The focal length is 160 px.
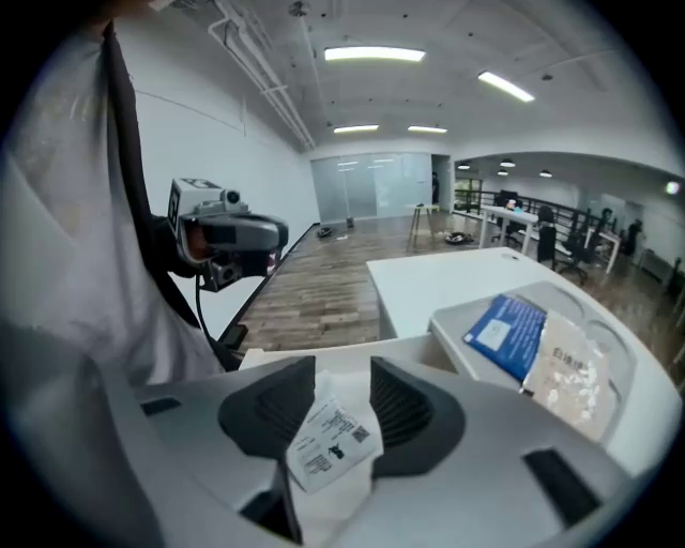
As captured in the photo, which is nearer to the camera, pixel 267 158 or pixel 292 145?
pixel 267 158

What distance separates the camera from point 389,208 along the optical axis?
17.023ft

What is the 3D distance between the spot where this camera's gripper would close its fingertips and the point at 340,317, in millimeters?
1305

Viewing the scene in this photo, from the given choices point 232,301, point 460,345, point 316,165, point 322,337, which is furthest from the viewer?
point 316,165

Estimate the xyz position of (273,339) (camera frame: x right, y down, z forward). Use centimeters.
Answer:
(-57.3, 51.6, 121.1)

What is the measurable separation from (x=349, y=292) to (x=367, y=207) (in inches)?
173.29

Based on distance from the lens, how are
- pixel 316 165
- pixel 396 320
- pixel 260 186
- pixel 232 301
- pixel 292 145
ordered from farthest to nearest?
pixel 316 165
pixel 292 145
pixel 260 186
pixel 232 301
pixel 396 320

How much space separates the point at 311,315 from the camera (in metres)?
1.44

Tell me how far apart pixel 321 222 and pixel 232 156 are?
415.8 cm

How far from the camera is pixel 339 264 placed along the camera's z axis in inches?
92.37

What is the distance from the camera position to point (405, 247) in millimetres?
2677

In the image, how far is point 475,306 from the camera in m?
0.15

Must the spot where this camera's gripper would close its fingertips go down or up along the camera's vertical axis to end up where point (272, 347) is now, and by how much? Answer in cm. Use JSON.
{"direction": "down", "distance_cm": 49.8}

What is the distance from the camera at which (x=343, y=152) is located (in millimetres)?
4393

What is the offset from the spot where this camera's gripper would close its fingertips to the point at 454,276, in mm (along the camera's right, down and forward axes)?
(291, -53, 262)

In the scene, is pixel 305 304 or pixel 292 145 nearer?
pixel 305 304

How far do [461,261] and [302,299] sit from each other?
1516 millimetres

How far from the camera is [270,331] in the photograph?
1.30 metres

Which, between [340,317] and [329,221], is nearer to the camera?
[340,317]

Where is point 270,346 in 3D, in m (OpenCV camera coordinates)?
(-0.579, 0.549, 1.155)

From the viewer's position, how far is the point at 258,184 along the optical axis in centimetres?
201.4

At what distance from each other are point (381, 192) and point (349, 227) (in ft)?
6.11

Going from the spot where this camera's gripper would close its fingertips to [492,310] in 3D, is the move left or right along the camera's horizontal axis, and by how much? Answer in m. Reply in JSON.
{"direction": "right", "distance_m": 0.166}

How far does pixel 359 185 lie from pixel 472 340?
18.663 ft

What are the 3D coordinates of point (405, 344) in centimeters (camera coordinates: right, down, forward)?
(6.3, 6.9, 15.3)

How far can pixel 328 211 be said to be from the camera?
5.32 metres

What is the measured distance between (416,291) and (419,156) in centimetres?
610.0
